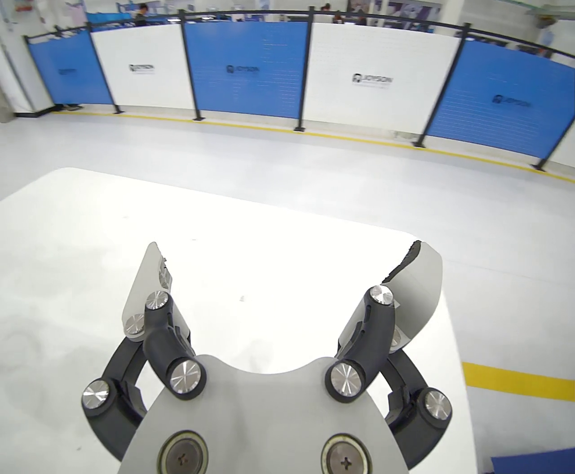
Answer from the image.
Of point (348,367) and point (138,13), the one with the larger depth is point (138,13).
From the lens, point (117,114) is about 2.92 meters away.
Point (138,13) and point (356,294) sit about 3.84 meters from each other.
